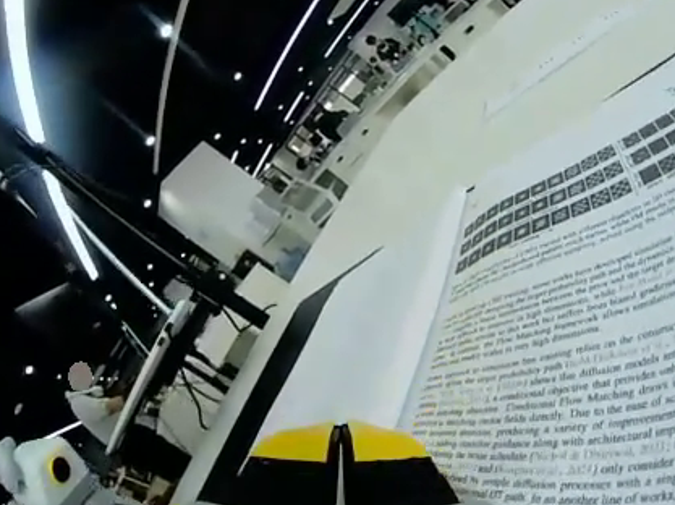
Point column 617, row 343 is at a depth of 0.065 m.
The image puts point column 572, row 287 at a depth of 0.092 m.
Taking depth into account, point column 617, row 343 and point column 345, row 99 are 5.768 m apart.
Point column 356, row 203 sits 0.569 m from the camera.
